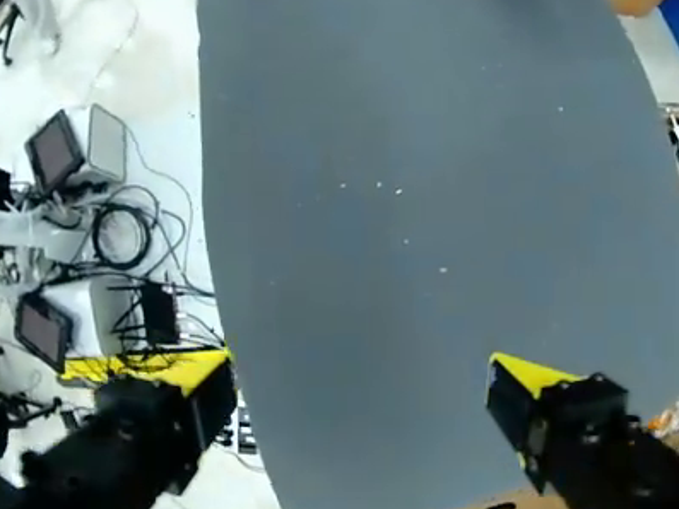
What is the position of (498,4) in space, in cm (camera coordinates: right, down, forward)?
(22.8, -35.8, 38.6)

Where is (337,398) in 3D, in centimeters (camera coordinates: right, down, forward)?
(-0.3, 16.1, 37.7)

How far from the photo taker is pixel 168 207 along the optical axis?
106.0cm

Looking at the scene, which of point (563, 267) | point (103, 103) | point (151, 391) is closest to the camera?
point (151, 391)

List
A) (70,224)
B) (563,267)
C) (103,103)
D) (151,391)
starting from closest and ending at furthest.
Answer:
(151,391) → (563,267) → (70,224) → (103,103)

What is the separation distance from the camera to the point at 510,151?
14.92 inches

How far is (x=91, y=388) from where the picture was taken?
3.738ft

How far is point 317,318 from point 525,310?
23.9cm

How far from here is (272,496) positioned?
1139mm

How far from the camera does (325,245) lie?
0.382 metres

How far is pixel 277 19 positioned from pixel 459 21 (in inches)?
9.61

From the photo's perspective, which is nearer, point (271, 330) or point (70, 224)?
point (271, 330)

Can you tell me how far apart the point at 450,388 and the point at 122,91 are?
5.014 ft

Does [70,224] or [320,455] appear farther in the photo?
[70,224]

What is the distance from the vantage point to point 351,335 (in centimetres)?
37.8

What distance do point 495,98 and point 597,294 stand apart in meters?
0.285

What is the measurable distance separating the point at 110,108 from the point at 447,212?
143.3 cm

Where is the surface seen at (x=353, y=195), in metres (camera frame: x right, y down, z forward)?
(0.015, -0.063, 0.382)

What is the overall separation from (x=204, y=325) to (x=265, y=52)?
86.3 cm

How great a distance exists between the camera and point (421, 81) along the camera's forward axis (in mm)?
385

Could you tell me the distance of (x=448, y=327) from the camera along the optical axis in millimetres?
377

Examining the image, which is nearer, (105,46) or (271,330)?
(271,330)

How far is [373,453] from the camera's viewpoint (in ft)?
1.230
